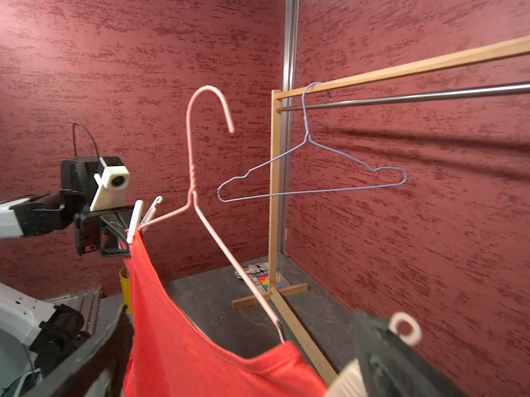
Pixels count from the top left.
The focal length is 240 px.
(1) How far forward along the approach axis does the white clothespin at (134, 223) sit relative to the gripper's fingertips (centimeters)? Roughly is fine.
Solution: ~22 cm.
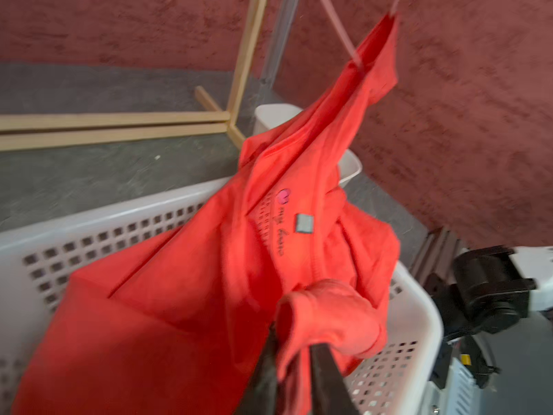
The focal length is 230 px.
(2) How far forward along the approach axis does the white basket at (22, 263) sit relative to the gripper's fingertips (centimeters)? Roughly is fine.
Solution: ~6 cm.
